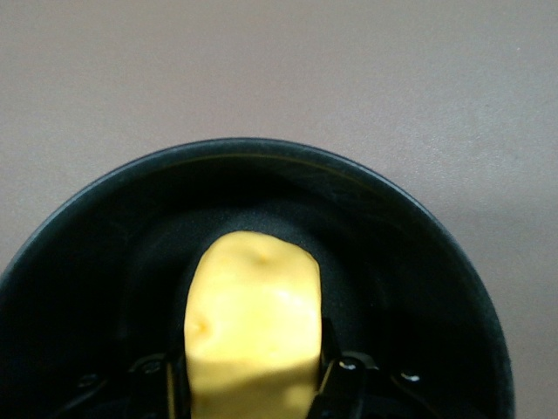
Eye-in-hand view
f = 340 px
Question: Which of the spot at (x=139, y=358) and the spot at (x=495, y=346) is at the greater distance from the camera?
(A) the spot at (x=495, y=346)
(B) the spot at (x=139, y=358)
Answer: (B) the spot at (x=139, y=358)

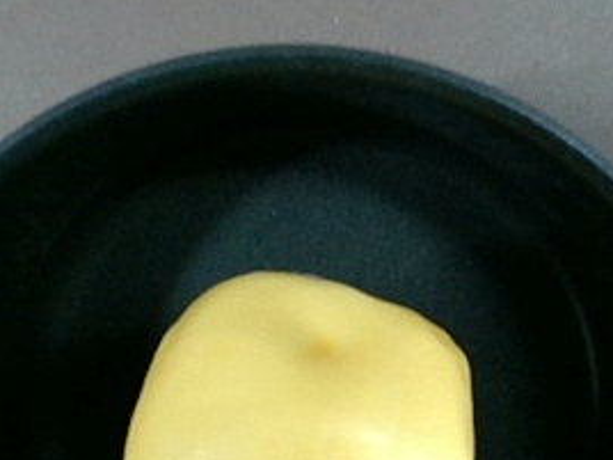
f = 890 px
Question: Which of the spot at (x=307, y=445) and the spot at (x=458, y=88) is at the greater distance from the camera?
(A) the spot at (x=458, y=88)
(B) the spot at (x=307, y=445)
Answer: (A) the spot at (x=458, y=88)

